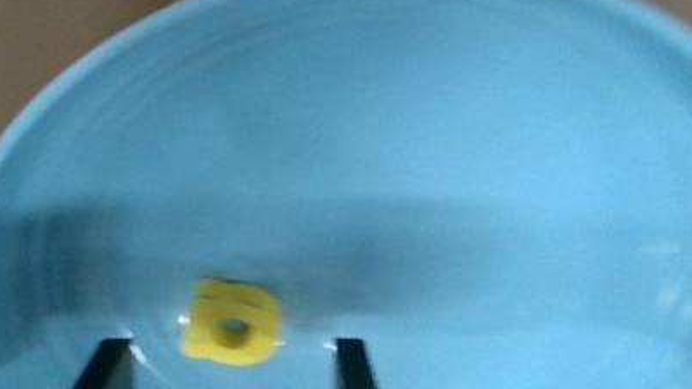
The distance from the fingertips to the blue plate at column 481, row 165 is 8 centimeters.
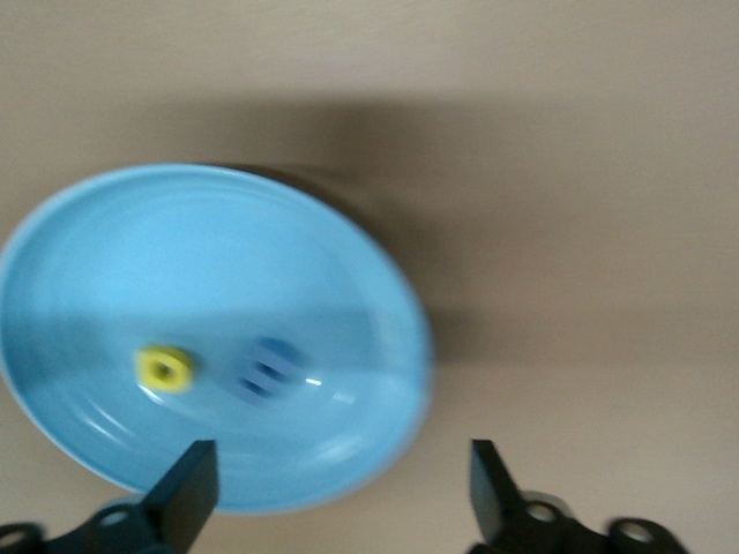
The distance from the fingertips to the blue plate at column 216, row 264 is 11 centimeters.
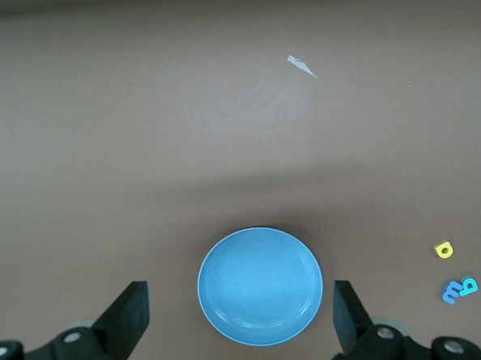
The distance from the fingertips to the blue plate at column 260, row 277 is 37 centimeters.
